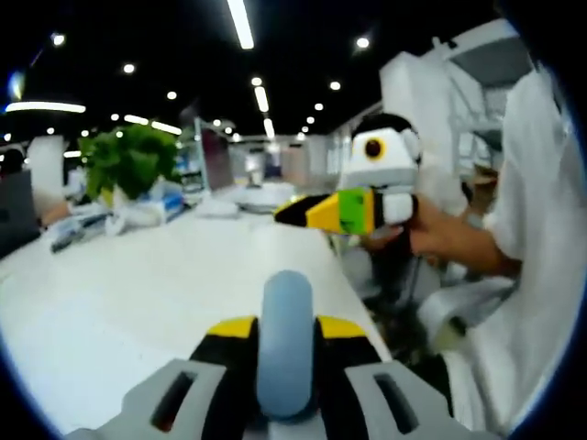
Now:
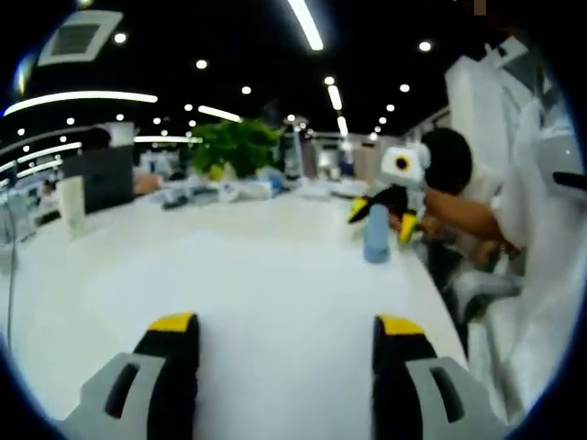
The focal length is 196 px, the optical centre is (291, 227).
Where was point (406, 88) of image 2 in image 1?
[337, 86]
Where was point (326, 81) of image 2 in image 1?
[253, 82]
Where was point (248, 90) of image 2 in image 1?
[173, 95]
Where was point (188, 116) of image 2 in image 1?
[115, 127]
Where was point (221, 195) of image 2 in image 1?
[107, 226]
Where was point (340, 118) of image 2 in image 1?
[267, 120]
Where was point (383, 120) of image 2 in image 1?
[311, 120]
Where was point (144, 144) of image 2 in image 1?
[74, 159]
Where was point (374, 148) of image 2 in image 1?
[302, 149]
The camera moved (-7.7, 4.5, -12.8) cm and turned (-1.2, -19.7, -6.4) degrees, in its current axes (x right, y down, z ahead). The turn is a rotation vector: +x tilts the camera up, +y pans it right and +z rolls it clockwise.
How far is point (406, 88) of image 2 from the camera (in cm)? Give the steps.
In image 1: (337, 86)
Lens distortion: too large to triangulate
Depth ~ 260.6 cm
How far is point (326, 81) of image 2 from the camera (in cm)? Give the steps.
In image 1: (253, 82)
Lens distortion: too large to triangulate
Depth ~ 309.5 cm
